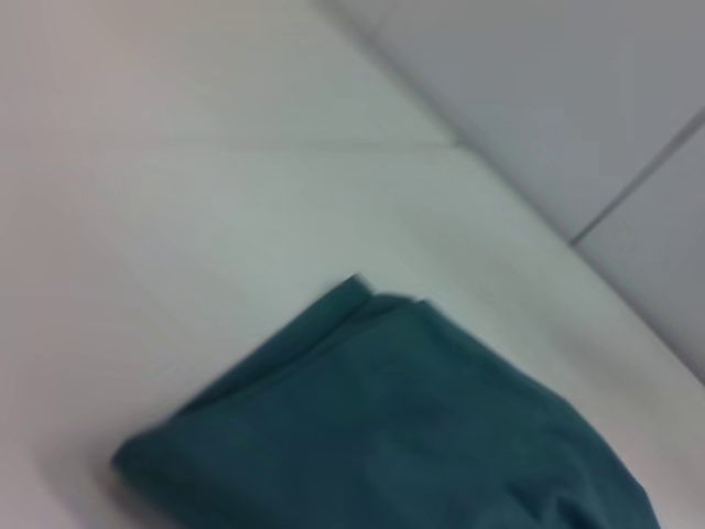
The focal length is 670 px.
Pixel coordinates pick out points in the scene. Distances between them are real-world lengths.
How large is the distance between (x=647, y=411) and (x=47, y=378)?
507 millimetres

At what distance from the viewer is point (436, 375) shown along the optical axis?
17.04 inches

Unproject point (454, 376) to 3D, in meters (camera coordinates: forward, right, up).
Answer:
(0.442, 0.072, -0.071)

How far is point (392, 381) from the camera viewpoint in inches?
15.85

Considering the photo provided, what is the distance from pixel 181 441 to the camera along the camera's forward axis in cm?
29.2

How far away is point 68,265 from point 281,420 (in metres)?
0.13

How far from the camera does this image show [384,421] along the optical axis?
0.38m

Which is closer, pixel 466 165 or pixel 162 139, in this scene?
pixel 162 139

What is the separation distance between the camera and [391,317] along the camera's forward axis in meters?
0.45

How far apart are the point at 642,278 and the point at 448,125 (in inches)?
11.22

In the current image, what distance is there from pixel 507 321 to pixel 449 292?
62 millimetres

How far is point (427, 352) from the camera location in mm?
443

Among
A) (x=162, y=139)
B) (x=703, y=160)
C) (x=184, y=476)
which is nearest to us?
(x=184, y=476)

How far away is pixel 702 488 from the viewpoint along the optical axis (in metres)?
0.56

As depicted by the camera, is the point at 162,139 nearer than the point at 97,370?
No

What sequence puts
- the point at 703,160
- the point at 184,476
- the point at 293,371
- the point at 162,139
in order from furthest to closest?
the point at 703,160 → the point at 162,139 → the point at 293,371 → the point at 184,476

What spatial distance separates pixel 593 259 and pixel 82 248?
0.61 meters

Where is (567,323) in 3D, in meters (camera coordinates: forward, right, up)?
(0.621, 0.205, -0.051)

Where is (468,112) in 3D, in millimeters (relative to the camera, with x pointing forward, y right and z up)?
(842, 154, 194)

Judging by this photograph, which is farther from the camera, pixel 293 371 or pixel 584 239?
pixel 584 239

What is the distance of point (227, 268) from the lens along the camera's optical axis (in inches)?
15.43

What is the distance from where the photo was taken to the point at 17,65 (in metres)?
0.41

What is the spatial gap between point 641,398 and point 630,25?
1.285ft
